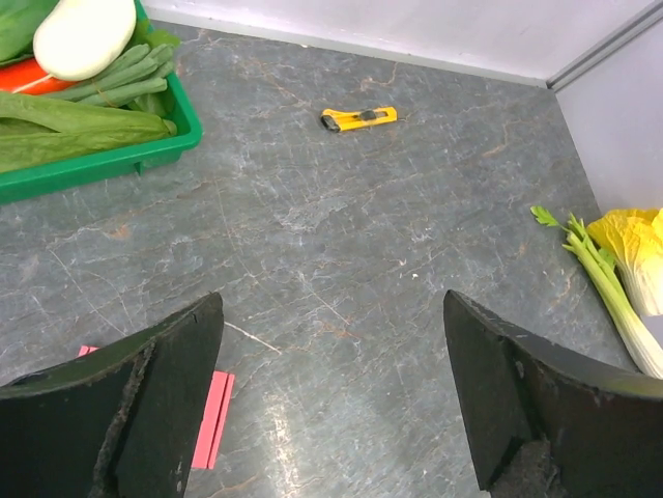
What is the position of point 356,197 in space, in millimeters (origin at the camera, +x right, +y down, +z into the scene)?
(25, -69, 536)

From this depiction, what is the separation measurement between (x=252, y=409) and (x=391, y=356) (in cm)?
17.5

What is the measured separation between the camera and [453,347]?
13.7 centimetres

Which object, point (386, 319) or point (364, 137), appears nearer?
point (386, 319)

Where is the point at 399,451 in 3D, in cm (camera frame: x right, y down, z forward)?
(6.9, 22.8, 45.7)

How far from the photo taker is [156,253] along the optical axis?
0.404 meters

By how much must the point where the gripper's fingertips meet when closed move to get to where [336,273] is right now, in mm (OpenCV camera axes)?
(0, 9, 339)

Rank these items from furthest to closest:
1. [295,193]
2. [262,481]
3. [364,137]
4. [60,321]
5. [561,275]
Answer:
[561,275], [364,137], [295,193], [262,481], [60,321]

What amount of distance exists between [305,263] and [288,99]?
22.3 cm

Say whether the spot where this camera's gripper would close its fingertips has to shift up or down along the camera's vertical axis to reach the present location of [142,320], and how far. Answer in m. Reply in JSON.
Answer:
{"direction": "down", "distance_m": 0.047}

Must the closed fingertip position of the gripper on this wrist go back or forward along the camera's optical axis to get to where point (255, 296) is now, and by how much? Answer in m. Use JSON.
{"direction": "forward", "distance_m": 0.287}

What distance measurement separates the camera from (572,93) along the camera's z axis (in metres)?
0.866

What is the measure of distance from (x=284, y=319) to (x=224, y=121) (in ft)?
0.797

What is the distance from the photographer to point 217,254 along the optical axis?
16.96 inches

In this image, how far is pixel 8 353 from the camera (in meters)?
0.329

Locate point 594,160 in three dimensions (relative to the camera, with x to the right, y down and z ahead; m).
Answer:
(0.527, -0.184, 0.828)

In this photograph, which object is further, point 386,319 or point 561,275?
point 561,275

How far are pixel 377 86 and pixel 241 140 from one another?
0.250m

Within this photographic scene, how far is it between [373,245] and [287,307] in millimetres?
145

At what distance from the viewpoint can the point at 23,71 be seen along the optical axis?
34.2 cm

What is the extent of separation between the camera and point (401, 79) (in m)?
0.648

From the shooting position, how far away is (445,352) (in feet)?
1.729

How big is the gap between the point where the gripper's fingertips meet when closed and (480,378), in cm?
5.8

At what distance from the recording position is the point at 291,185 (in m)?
0.497

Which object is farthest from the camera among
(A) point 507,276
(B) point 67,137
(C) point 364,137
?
(A) point 507,276

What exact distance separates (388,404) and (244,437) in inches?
6.62

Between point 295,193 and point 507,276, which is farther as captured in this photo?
point 507,276
